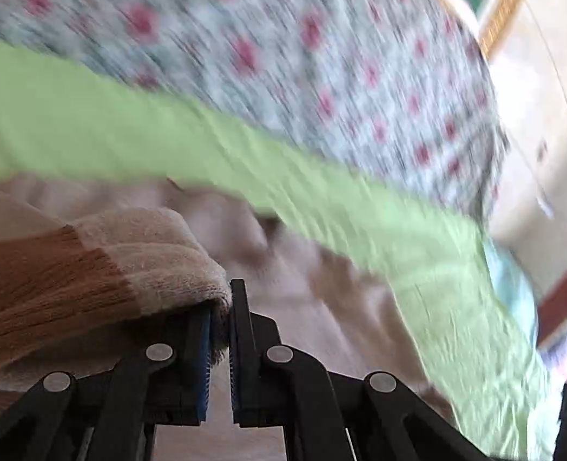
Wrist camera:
> For the log: distance between the surface at (31, 1) and the surface at (97, 90) in inches?
6.4
> Quick one: depth of the surface at (355, 387) in inches?
3.1
> For my depth test, please say which of the surface at (97, 90) and the surface at (146, 302) is the farther object.
surface at (97, 90)
> Distance of the surface at (146, 302) relative to the surface at (355, 387) in inches?
2.6
> which one is more distant the surface at (25, 148) or the surface at (266, 355)
surface at (25, 148)
